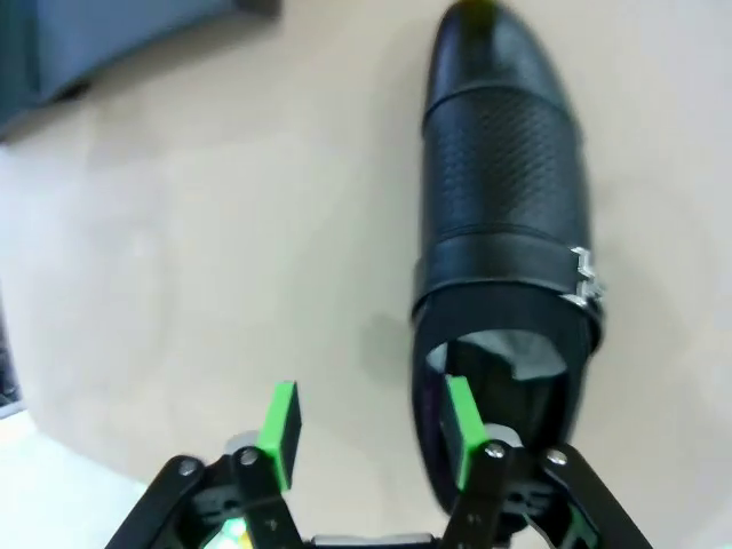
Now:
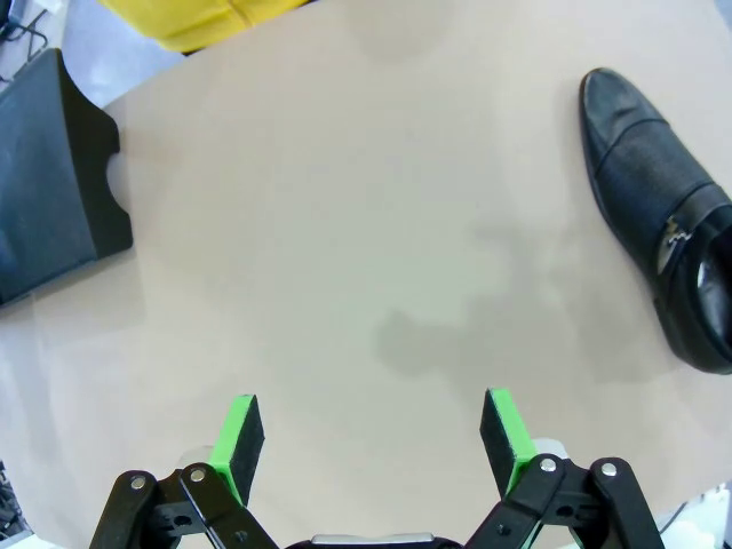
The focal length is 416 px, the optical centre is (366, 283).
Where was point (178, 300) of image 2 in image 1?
[357, 104]
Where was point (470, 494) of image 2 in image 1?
[698, 468]
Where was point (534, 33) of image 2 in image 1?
out of view
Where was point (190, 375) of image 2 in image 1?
[350, 229]
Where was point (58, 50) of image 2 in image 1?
out of view
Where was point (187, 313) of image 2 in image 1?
[368, 127]
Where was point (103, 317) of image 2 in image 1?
[202, 123]
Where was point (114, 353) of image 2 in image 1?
[210, 181]
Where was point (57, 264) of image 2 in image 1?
[153, 21]
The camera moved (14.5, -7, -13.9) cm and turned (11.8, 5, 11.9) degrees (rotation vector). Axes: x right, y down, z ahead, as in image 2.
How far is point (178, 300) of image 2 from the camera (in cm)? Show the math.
Match in image 1: (357, 104)
Lens distortion: too large to triangulate
Estimated depth ≈ 39.0 cm
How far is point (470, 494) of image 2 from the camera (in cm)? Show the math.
Match in image 1: (698, 468)
Lens distortion: too large to triangulate
Estimated depth ≈ 33.3 cm
